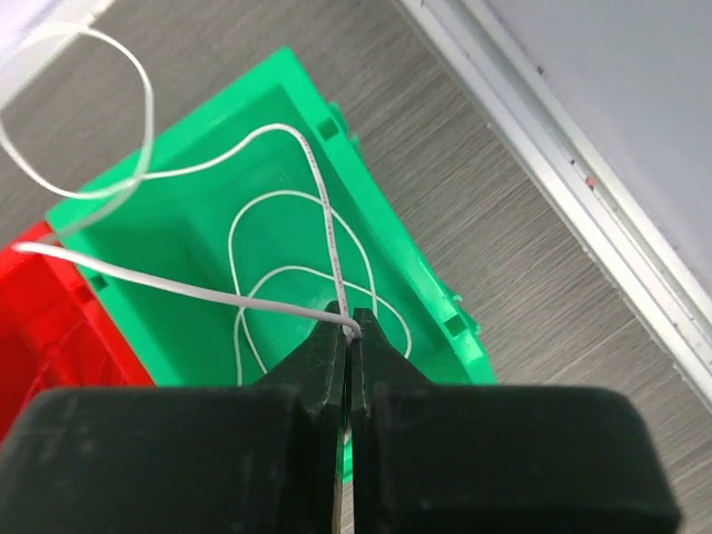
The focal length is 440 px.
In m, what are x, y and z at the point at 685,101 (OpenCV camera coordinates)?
(0.164, -0.082, 0.215)

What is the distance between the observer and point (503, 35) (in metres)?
0.264

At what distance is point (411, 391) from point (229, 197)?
0.744ft

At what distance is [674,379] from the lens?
238 mm

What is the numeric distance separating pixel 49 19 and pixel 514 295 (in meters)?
0.316

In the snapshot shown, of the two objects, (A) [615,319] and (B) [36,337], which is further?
(B) [36,337]

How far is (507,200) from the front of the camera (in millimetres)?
236

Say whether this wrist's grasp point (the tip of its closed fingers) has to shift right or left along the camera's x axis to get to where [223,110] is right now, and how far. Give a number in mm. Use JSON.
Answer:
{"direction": "left", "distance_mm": 49}

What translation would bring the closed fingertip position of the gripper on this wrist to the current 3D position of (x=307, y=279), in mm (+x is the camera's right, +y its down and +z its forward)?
(-26, -10, 97)

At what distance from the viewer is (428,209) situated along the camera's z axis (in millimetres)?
240

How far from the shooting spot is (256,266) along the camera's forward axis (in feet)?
0.814

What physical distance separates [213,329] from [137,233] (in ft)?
0.200

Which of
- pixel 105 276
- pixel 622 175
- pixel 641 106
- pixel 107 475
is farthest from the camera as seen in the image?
pixel 622 175

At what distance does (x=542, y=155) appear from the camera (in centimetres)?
24.4

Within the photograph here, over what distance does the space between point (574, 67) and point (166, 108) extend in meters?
0.235

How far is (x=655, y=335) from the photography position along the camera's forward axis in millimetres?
237

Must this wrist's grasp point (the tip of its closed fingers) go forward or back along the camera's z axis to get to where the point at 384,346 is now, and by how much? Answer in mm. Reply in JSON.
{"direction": "back", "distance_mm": 45}

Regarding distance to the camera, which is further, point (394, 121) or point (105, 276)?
point (394, 121)

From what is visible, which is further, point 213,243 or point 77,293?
point 213,243

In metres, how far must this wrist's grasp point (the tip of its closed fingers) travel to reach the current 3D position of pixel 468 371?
0.055

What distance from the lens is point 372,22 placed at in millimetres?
234

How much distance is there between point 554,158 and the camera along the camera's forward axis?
267 mm

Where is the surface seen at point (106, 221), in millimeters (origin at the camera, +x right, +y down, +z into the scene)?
(-105, -19, 181)

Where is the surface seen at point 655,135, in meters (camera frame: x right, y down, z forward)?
(0.162, -0.071, 0.234)

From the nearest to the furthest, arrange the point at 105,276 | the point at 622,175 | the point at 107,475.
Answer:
the point at 107,475
the point at 105,276
the point at 622,175

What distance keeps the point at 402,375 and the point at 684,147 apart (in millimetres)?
231

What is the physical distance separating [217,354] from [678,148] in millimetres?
264
